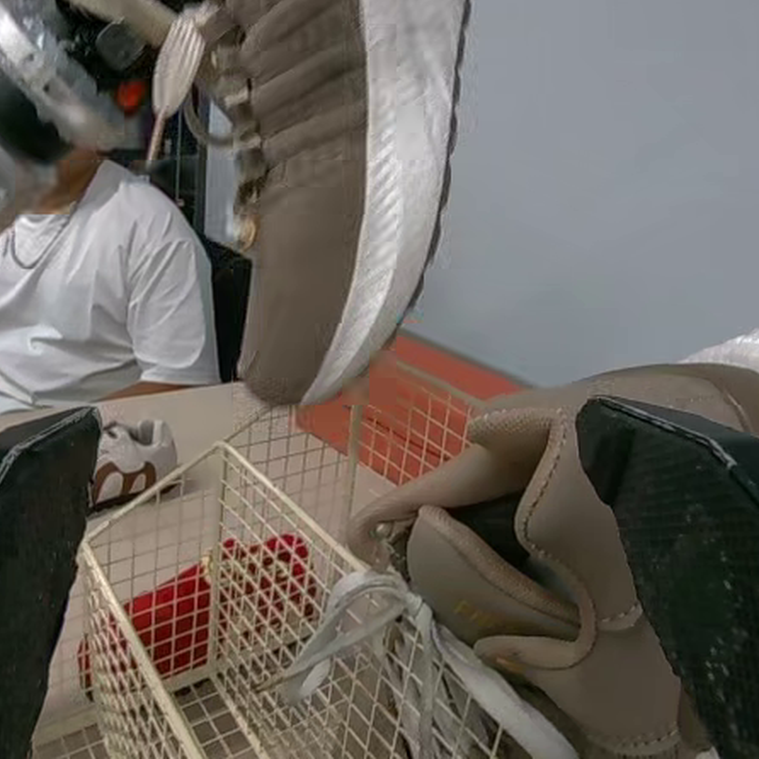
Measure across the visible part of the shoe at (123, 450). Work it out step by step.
Physical span: about 6.8 cm
Endpoints: (114, 422), (138, 495)
Span in pixels = sqrt((138 - 114)^2 + (495 - 422)^2) = 77 px
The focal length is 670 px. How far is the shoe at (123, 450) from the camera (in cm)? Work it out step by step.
Depth = focal length * physical span / span in pixels = 670 * 6.8 / 77 = 59.2 cm
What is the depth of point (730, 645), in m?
0.070
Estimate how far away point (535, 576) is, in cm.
18.3
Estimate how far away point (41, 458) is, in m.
0.080
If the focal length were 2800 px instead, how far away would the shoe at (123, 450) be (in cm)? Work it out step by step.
Depth = focal length * physical span / span in pixels = 2800 * 6.8 / 77 = 247.3 cm
